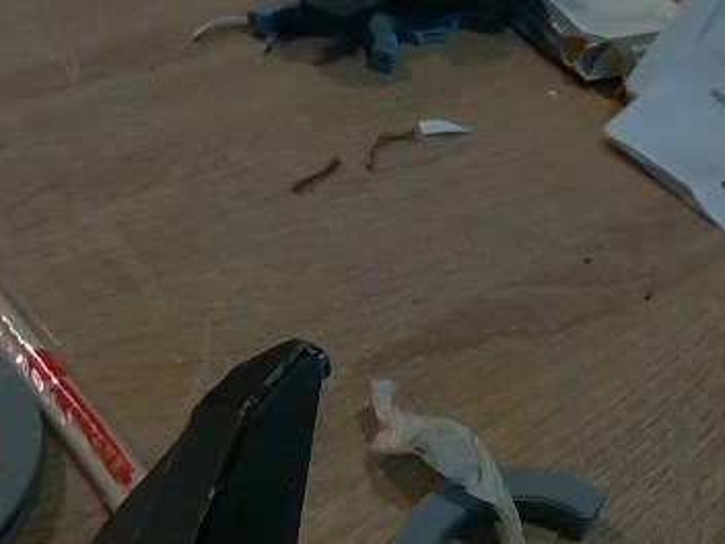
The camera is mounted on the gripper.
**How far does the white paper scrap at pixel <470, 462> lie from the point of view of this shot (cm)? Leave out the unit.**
20.2

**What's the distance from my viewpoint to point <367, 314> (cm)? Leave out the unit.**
25.7

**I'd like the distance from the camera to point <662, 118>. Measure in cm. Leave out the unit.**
32.6

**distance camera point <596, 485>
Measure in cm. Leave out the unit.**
21.7

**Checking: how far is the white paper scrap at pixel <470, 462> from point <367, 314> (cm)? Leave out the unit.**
6.8

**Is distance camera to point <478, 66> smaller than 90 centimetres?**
yes

